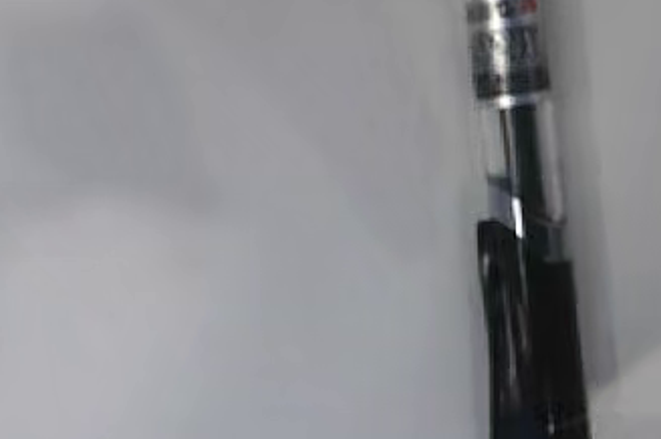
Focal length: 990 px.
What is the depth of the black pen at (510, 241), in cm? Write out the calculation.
Real size ≈ 1.3 cm
Edge pixels: (477, 244), (564, 237)
Apparent size = sqrt((564 - 477)^2 + (244 - 237)^2) = 87 px
Depth = focal length * real size / apparent size = 990 * 1.3 / 87 = 14.8 cm
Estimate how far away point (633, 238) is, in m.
0.15
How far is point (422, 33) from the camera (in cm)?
14.5
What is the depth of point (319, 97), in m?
0.15
